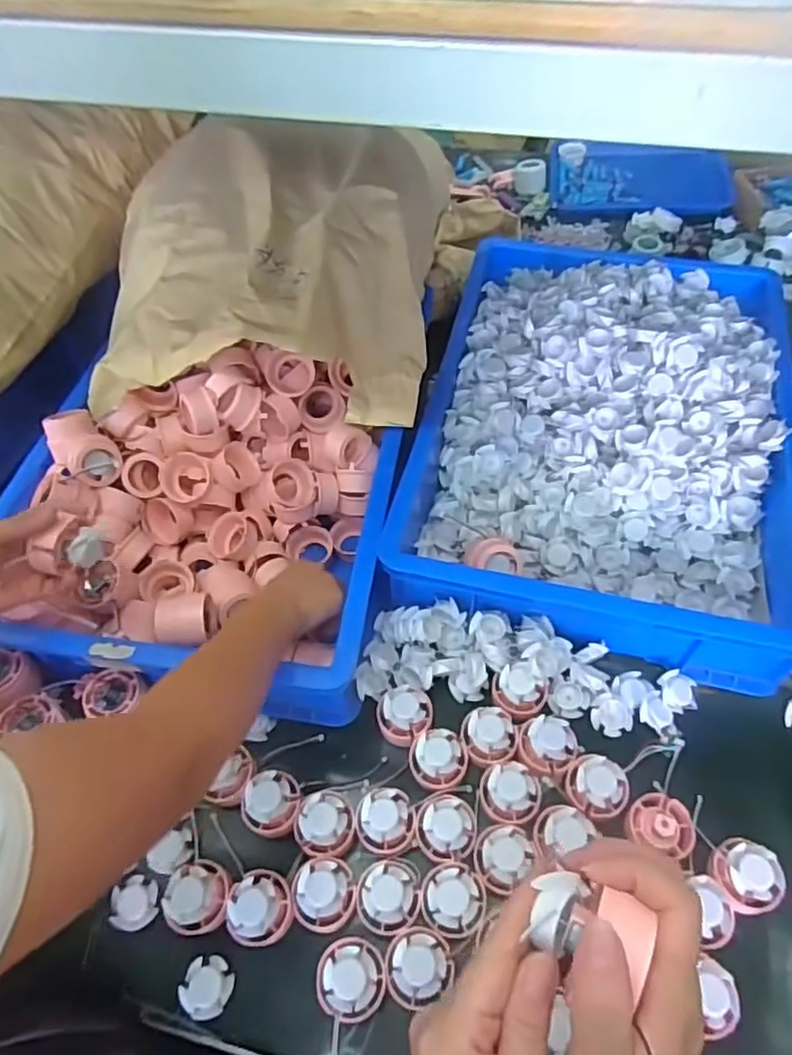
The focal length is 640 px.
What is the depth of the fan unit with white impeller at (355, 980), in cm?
50.4
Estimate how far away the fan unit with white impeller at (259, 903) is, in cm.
53.4
